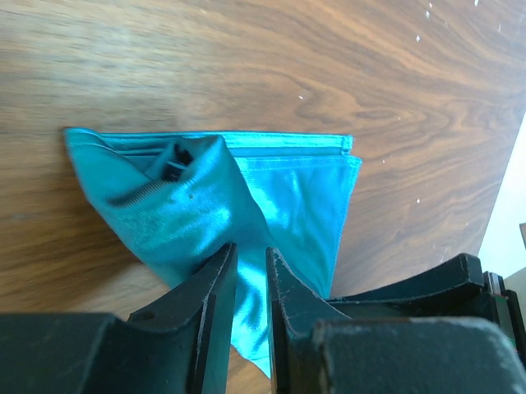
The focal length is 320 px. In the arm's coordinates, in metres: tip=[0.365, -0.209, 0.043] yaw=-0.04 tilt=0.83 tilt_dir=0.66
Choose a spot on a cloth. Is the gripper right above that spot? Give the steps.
Cloth: at (179, 194)
Spot straight below the gripper: (244, 248)
Offset right in the image: about -0.033 m
Offset up in the image: about 0.036 m
Image right, in the arm's axes = (cos(yaw), sin(yaw)) = (cos(-0.04), sin(-0.04)) = (0.999, -0.040)
Image up, in the arm's axes = (-sin(yaw), cos(yaw)) = (0.040, 0.999)
Move = offset right * image right + offset up * image up = -0.033 * (0.999, -0.040) + 0.036 * (0.040, 0.999) = (-0.032, 0.037) m
Goal = tip + move = (0.365, -0.209) + (-0.032, 0.037) = (0.333, -0.172) m
Length of the move = sqrt((-0.032)^2 + 0.037^2) = 0.049 m
Lined up (within 0.02 m)? 0.049 >= 0.02, so no
